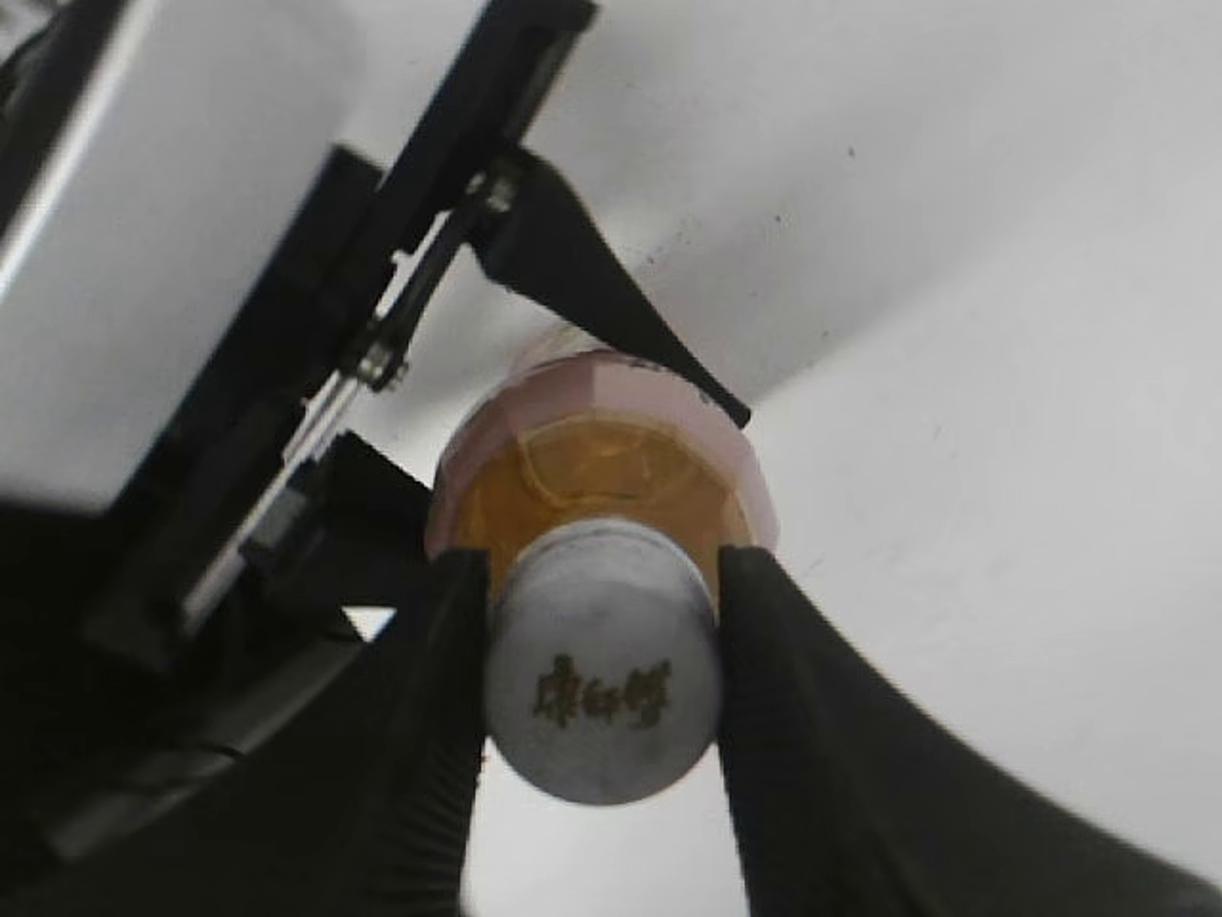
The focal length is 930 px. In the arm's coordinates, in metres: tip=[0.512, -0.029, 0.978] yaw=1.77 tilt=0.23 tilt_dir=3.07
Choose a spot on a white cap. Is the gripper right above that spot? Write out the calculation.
White cap: pixel (602, 660)
Going straight down, the gripper lands at: (606, 620)
Gap right in the picture ≈ -0.002 m
Gap up in the picture ≈ 0.002 m
Picture right, in the arm's axes = (cos(yaw), sin(yaw)) = (cos(1.77), sin(1.77)) = (-0.198, 0.980)
Picture up, in the arm's axes = (-sin(yaw), cos(yaw)) = (-0.980, -0.198)
Move = gap right × picture right + gap up × picture up = -0.002 × (-0.198, 0.980) + 0.002 × (-0.980, -0.198) = (-0.002, -0.002) m
New position = tip + move = (0.512, -0.029) + (-0.002, -0.002) = (0.510, -0.031) m
Distance to move = √((-0.002)² + (-0.002)²) = 0.003 m
Lined up (within 0.02 m)? 0.003 < 0.02, so yes
